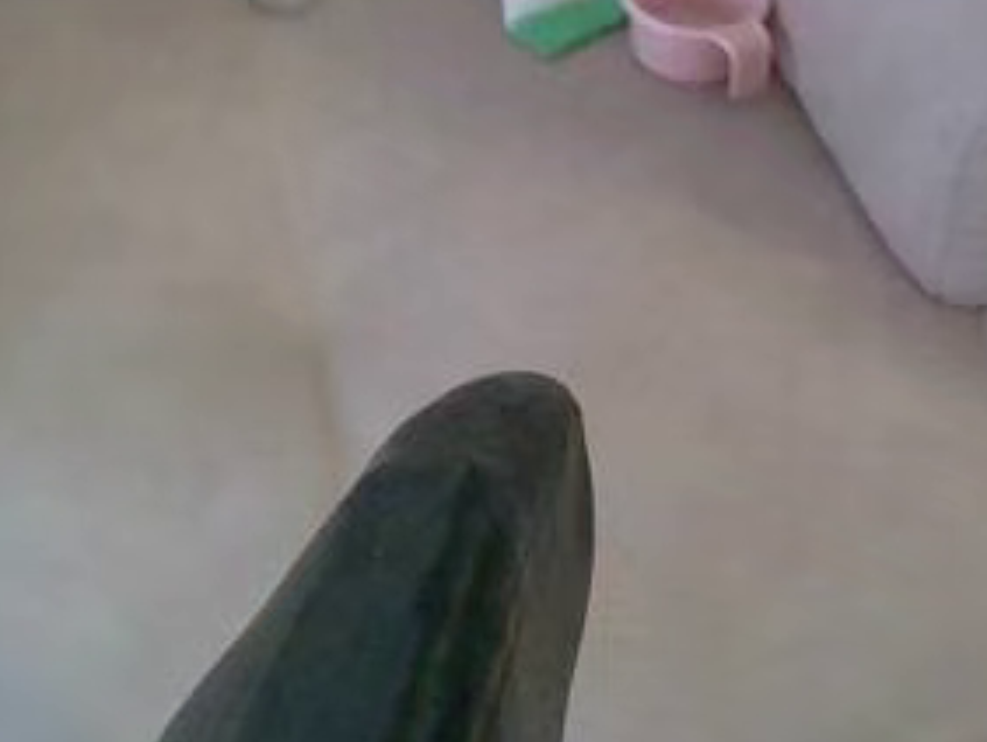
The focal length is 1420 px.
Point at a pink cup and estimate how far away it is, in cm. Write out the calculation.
Position in the image: (691, 1)
Endpoints: (631, 21), (764, 21)
Size in pixels = 764 - 631 = 133 px
Physical size ~ 6.8 cm
Distance = focal length * physical size / size in pixels = 1420 * 6.8 / 133 = 72.6 cm
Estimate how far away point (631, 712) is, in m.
0.51
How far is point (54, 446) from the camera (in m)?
0.58
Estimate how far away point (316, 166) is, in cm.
70.0
